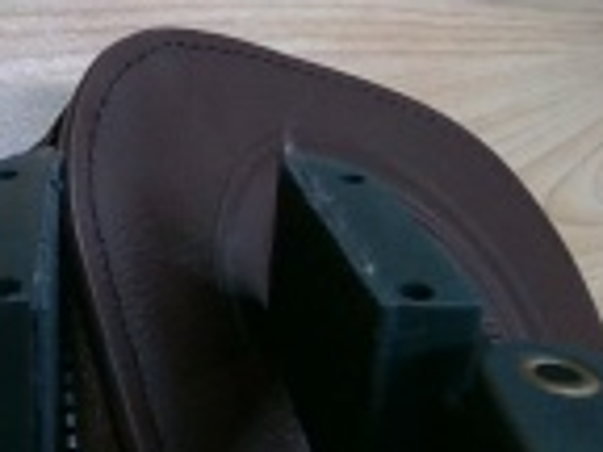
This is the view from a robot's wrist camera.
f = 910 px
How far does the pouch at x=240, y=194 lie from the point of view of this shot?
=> 122 millimetres
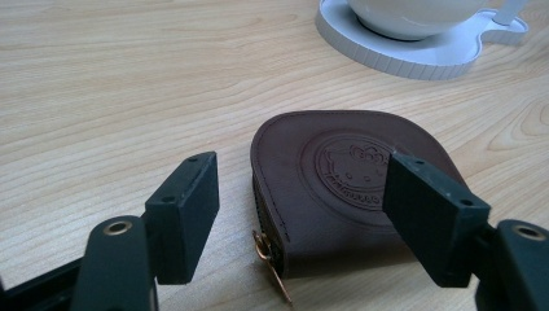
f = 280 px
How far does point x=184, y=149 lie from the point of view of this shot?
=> 169 millimetres
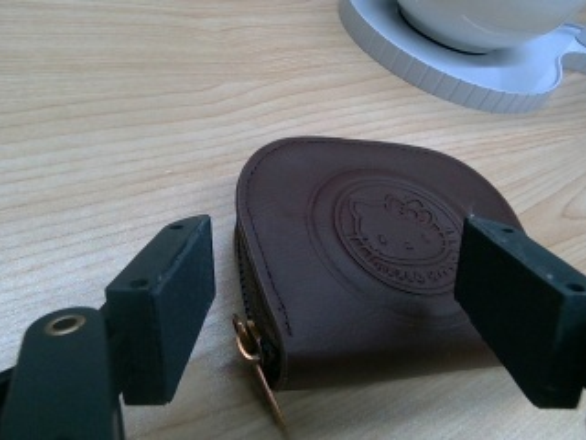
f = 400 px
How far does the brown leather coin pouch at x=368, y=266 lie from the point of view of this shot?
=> 119 millimetres
